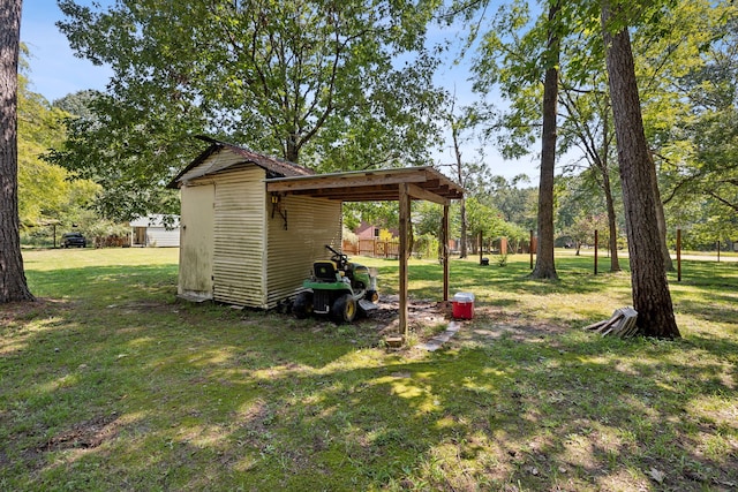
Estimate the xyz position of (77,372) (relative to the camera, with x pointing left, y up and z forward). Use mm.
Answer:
(3026, -1318, 3381)

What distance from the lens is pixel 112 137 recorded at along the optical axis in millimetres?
7840

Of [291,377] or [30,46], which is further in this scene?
[30,46]

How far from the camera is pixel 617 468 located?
204cm

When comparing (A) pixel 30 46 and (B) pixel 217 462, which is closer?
(B) pixel 217 462

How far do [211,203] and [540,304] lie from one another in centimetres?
721

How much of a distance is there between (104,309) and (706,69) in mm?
21862

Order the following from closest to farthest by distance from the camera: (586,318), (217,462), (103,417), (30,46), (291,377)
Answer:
(217,462), (103,417), (291,377), (586,318), (30,46)

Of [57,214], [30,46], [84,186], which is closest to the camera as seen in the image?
[30,46]

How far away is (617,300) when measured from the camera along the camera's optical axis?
718 cm

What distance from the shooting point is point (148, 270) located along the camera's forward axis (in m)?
11.9

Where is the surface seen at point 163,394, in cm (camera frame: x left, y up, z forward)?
(187, -135, 295)

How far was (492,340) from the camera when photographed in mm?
4648

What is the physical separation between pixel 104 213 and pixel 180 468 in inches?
418

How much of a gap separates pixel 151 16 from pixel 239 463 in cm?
1021

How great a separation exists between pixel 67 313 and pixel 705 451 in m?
8.14

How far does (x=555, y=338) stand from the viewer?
15.5ft

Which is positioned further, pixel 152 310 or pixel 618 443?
pixel 152 310

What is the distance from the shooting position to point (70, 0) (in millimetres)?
7844

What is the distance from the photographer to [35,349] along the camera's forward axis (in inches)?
156

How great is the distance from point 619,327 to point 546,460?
3.54 meters

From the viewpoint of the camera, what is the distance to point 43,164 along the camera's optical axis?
10.6 metres

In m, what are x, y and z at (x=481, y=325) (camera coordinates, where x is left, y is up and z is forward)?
(-1.88, -1.33, 5.43)
